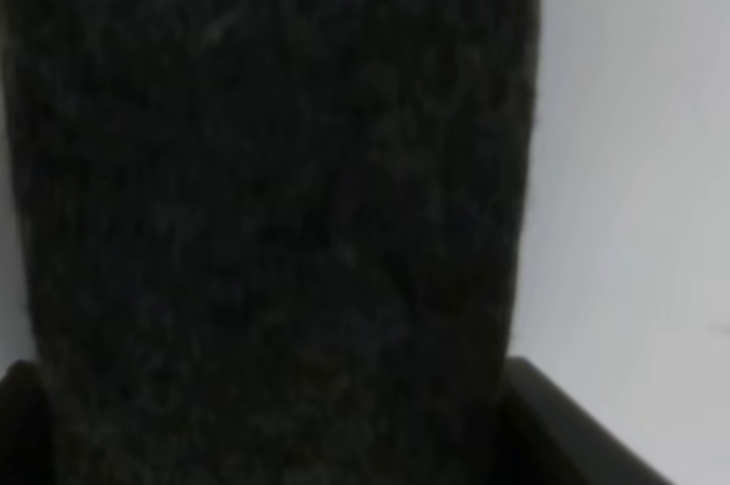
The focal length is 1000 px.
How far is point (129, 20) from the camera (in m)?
0.090
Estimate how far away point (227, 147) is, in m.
0.093
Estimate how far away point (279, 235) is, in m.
0.096
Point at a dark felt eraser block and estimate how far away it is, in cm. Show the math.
Location: (271, 83)
Endpoints: (21, 221), (521, 211)
Apparent size = √((521 − 21)² + (221 − 211)²) = 500 px
Real size ≈ 4.8 cm
Distance = focal length × real size ÷ apparent size = 1000 × 4.8 ÷ 500 = 9.6 cm
